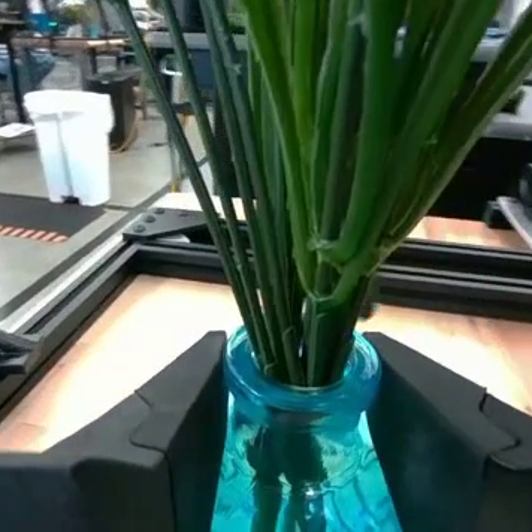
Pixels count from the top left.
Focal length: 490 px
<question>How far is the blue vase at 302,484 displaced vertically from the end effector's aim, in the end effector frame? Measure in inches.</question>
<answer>down by 0.6 in</answer>
